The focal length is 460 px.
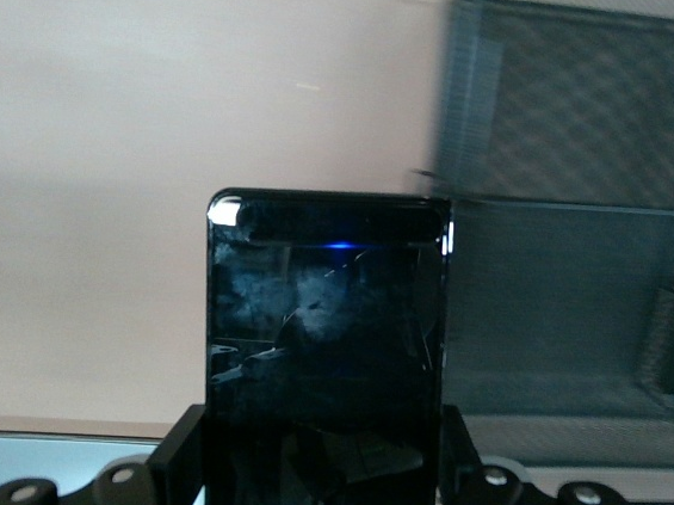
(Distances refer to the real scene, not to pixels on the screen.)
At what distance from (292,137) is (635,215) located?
306 mm

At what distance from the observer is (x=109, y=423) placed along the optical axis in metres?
0.441

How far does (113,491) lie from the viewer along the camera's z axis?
10.7 centimetres

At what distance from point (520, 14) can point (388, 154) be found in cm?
14.8

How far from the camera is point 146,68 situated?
1.181 ft

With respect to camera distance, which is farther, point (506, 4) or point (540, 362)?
point (540, 362)

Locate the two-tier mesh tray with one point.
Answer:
[594,266]

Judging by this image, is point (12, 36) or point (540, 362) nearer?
point (12, 36)

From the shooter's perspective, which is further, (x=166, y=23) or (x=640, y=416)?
(x=640, y=416)

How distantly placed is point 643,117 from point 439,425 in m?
0.364

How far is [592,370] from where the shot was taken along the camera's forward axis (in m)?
0.431

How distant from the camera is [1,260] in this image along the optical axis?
397 millimetres

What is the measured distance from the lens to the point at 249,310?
154mm

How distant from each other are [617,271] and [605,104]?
0.485 feet

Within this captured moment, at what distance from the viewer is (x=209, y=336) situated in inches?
6.09

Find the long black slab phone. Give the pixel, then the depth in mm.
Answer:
[327, 363], 153 mm

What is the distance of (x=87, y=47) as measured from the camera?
35.5 centimetres

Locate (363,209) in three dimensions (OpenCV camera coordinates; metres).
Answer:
(0.009, -0.014, 0.148)

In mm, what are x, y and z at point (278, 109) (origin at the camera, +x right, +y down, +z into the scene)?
(-46, -114, 370)
